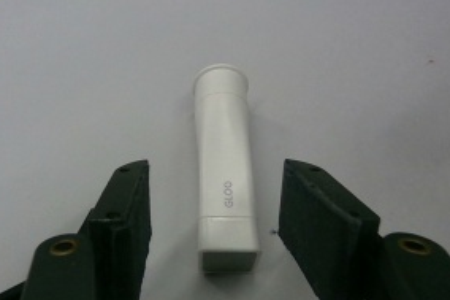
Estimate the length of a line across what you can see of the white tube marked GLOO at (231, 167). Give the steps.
Actual size: about 2.0 cm
Endpoints: (199, 169), (251, 167)
Size in pixels = sqrt((251 - 199)^2 + (169 - 167)^2) = 52 px
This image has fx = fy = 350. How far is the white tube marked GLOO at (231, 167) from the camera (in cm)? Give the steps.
Distance from the camera = focal length * actual size / size in pixels = 350 * 2.0 / 52 = 13.5 cm
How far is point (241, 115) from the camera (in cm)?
14.7
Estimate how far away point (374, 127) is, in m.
0.168
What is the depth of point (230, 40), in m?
0.223
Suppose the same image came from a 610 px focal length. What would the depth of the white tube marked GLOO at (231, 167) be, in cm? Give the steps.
Distance from the camera = focal length * actual size / size in pixels = 610 * 2.0 / 52 = 23.5 cm
